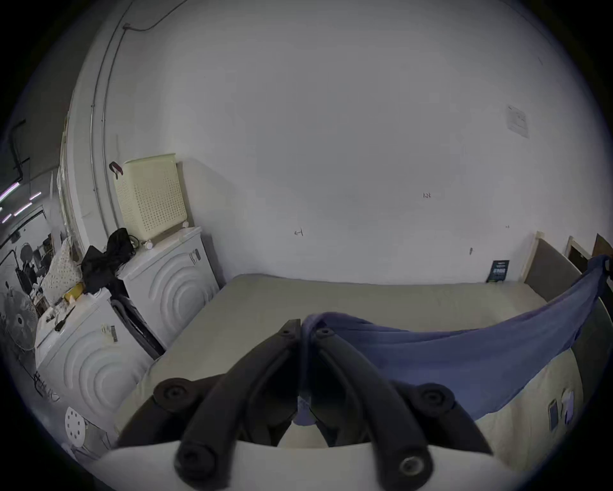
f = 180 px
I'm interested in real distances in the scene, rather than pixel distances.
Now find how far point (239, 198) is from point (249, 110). The distance is about 48.3 centimetres.
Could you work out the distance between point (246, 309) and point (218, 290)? It's about 44.9 centimetres.
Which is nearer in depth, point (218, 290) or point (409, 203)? Point (409, 203) is in front.
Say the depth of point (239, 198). 94.4 centimetres from the camera.
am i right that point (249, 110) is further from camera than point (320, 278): No
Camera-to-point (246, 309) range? Roughly 80.4 centimetres from the viewpoint.
